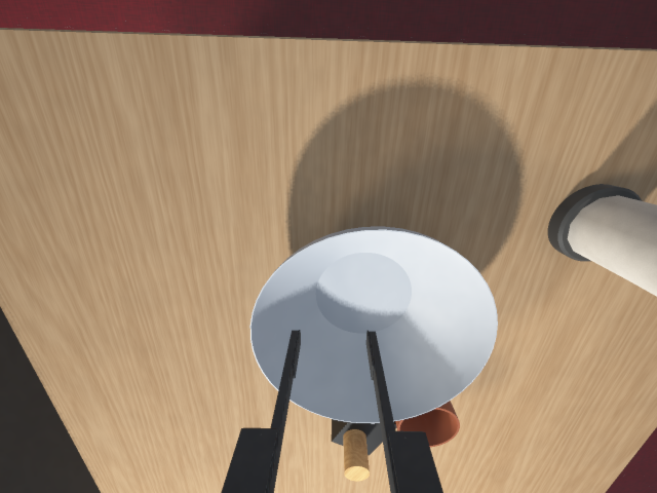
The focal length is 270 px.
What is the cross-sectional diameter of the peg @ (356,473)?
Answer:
About 0.036 m
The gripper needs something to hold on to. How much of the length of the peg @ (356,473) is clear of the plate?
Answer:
About 0.052 m
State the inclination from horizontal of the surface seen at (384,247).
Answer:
About 42 degrees
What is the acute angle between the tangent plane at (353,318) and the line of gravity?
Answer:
About 90 degrees
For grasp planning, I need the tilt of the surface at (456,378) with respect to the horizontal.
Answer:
About 75 degrees
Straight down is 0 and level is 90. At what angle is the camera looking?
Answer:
About 24 degrees
